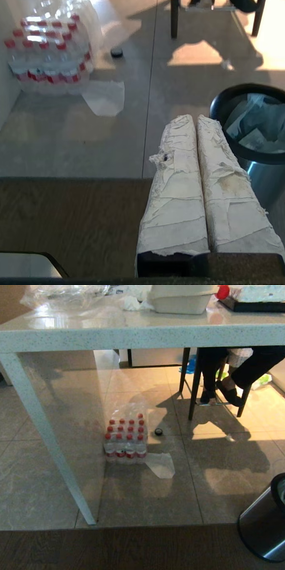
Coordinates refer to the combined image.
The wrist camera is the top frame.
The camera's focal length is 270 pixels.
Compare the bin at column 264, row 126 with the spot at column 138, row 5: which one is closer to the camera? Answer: It's the bin at column 264, row 126.
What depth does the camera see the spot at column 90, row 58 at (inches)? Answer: It's roughly 45.5 in from the lens.
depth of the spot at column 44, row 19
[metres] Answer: The spot at column 44, row 19 sits about 1.067 m away.
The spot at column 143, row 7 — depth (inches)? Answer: I'd say 59.4 in.
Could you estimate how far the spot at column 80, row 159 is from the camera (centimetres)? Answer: It's roughly 91.3 cm from the lens.
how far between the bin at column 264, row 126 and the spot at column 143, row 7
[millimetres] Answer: That's roughly 1175 mm.
